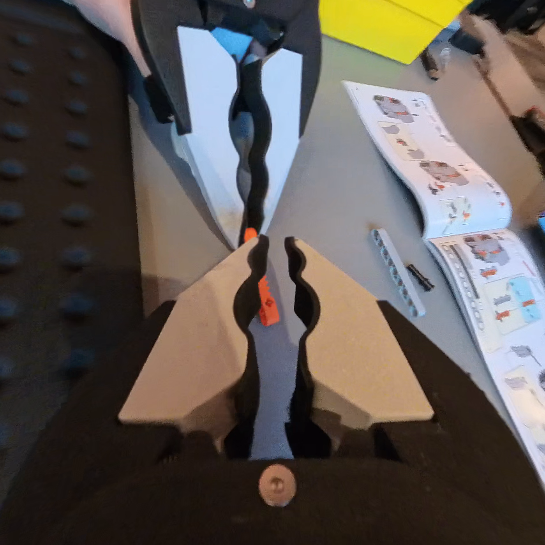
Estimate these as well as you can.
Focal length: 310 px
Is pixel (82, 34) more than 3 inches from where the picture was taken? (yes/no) Yes.
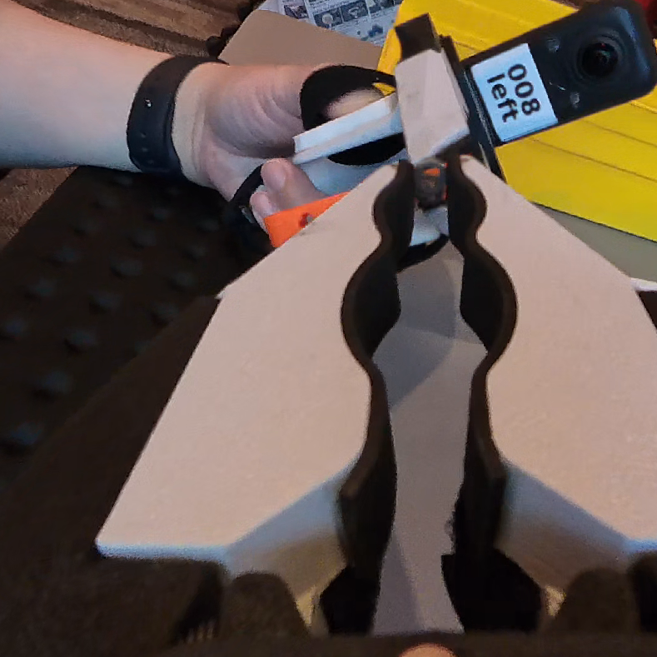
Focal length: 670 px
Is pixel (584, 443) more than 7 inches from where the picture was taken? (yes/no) No.
